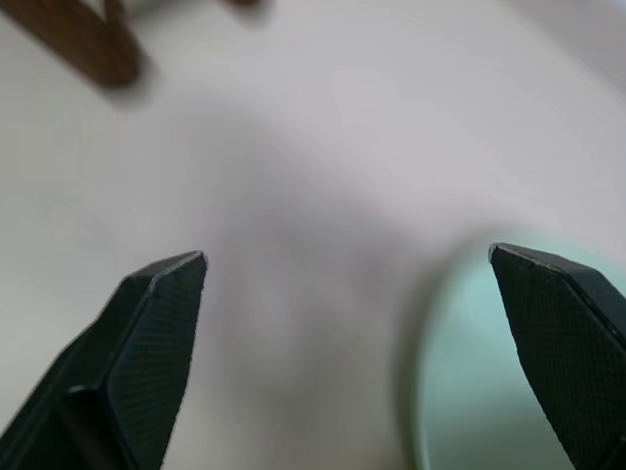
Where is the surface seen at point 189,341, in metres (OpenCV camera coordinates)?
(-0.027, 0.023, 0.087)

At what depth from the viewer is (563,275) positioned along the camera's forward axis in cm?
7.3

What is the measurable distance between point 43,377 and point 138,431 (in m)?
0.02

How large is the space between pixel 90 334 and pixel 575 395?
3.22 inches

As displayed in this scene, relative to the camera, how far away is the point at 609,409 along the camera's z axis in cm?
6.3

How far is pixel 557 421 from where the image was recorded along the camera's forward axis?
75 millimetres

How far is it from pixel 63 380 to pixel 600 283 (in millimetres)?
89

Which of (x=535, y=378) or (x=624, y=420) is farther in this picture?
(x=535, y=378)

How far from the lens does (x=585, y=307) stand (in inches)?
2.65

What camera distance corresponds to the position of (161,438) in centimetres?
7.1

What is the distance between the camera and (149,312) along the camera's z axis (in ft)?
0.23

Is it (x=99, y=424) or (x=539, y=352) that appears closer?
(x=99, y=424)

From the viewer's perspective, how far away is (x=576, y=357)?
0.07 meters

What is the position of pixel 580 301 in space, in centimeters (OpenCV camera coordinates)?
(4.6, 1.1, 6.8)

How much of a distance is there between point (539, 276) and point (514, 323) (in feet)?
0.05

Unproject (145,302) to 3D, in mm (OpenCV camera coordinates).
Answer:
(-28, 11, 68)

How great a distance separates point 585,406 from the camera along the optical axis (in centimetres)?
6.7

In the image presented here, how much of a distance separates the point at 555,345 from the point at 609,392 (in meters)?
0.01

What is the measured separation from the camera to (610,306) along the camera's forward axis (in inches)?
2.60
